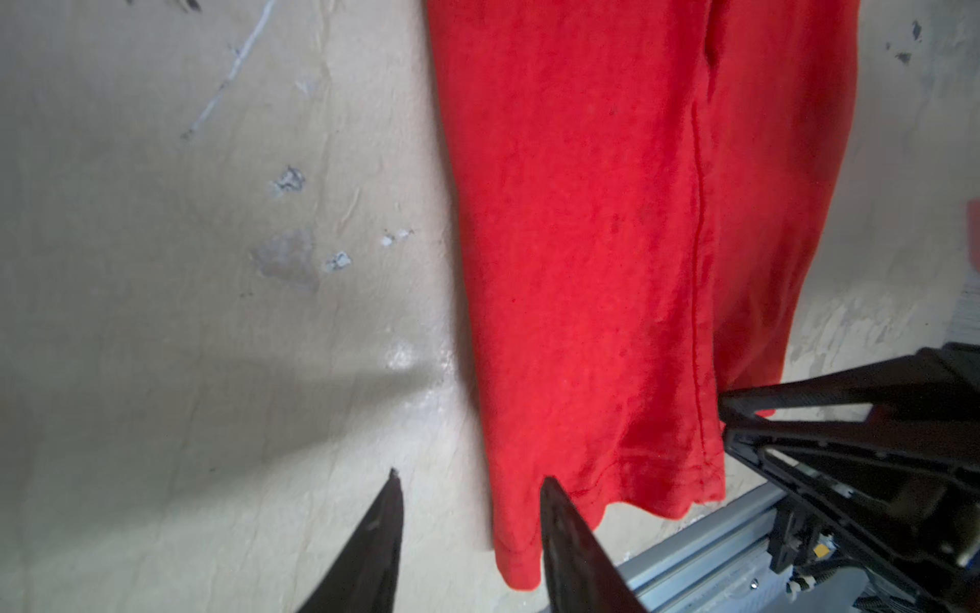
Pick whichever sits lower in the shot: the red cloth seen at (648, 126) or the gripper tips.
The gripper tips.
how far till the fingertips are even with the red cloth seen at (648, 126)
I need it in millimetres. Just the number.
82
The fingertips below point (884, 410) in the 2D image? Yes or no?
Yes.
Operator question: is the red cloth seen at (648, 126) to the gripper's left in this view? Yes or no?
No.
